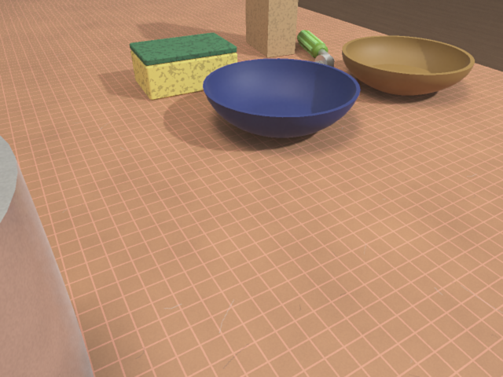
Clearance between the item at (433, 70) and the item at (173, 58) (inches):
4.3 inches
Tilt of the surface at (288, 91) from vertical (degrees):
53°
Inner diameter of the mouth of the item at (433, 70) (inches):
4.8 inches
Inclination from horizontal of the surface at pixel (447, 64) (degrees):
49°
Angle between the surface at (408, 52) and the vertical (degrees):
39°
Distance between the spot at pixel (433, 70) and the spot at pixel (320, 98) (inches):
6.3 inches
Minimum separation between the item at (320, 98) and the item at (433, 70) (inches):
1.3 inches
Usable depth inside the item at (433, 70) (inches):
1.0 inches
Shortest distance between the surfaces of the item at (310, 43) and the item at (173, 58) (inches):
4.5 inches
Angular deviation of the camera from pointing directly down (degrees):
54°
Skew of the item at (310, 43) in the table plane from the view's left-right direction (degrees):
78°
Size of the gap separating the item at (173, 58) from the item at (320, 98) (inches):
1.1 inches
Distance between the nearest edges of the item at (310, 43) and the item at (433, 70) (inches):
0.8 inches
